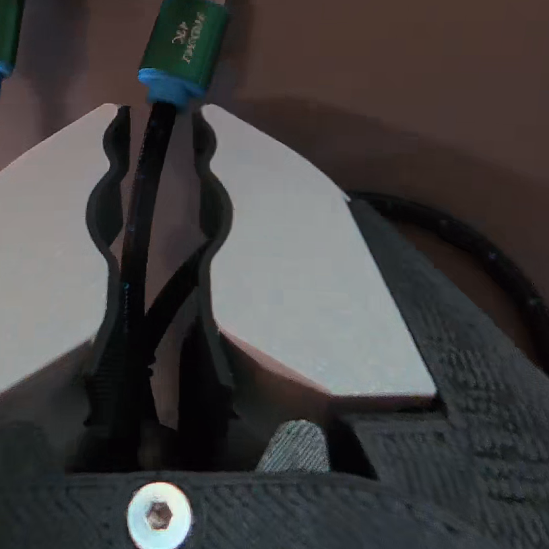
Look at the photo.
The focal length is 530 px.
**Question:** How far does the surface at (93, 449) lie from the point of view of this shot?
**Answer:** About 154 mm from the camera.

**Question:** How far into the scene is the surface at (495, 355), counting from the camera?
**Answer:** 80 mm or so.

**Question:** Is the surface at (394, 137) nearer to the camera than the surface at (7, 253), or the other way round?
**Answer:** Closer: the surface at (7, 253)

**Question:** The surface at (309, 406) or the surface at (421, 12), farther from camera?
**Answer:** The surface at (421, 12) sits farther back.

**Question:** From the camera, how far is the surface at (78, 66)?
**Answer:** Maybe 148 mm.

